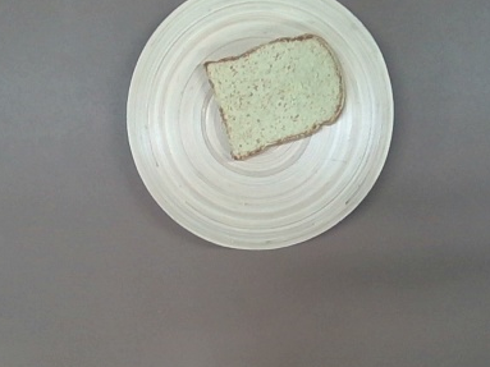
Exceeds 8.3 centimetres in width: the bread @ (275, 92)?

Yes

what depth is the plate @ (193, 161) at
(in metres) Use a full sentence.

From the viewpoint of this photo, the plate @ (193, 161) is 0.602 metres away.

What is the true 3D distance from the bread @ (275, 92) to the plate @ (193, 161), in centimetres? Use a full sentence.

The estimated distance from the plate @ (193, 161) to the bread @ (275, 92) is 12.6 centimetres.

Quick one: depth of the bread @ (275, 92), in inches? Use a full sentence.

The bread @ (275, 92) sits 22.2 inches from the camera.

